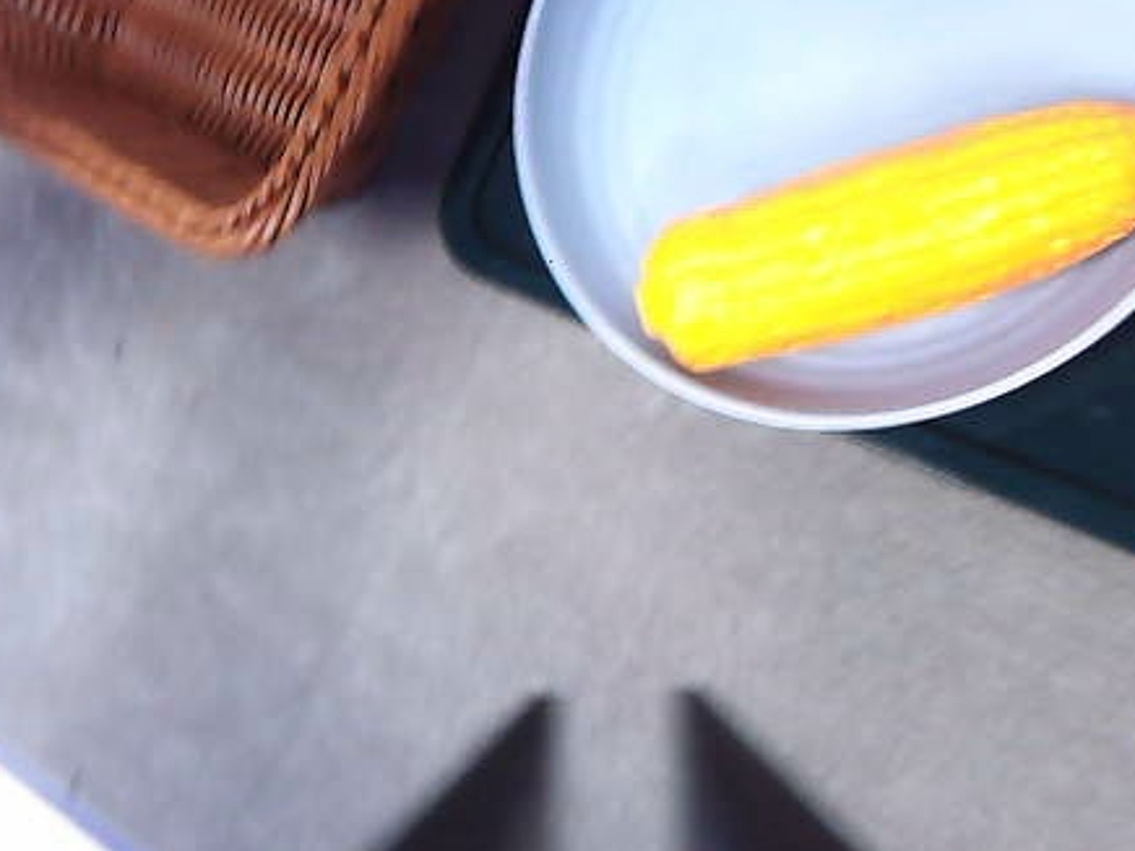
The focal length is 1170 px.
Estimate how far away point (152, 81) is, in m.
0.435
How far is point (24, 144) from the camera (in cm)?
38.1
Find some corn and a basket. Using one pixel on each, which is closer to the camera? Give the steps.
Corn: pixel (935, 225), depth: about 29.5 cm
Basket: pixel (201, 50), depth: about 42.7 cm
Compare the depths: 29.5 < 42.7
Closer to the camera: corn
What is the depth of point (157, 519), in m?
0.418
